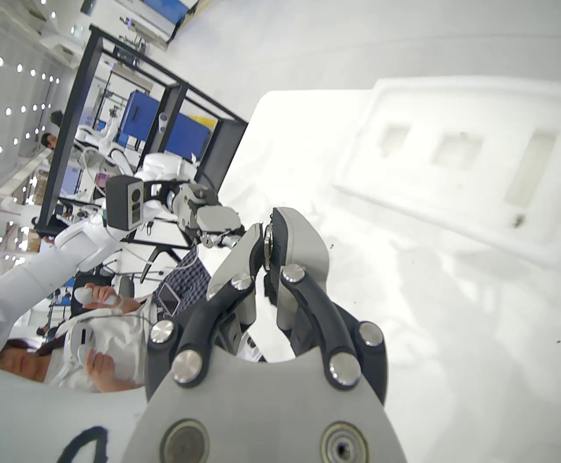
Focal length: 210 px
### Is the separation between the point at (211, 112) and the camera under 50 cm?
No.

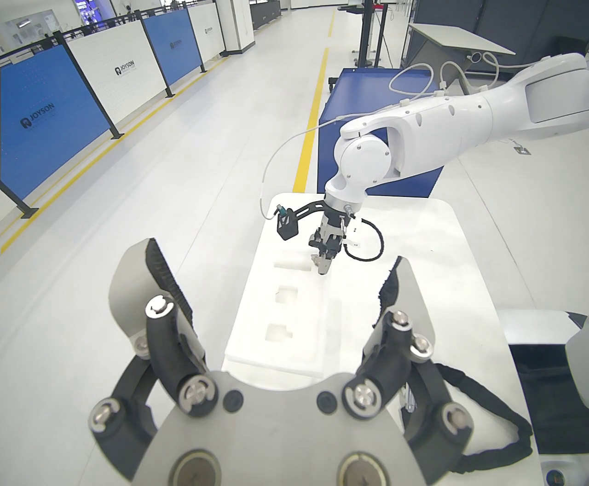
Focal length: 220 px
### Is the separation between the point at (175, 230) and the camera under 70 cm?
No.

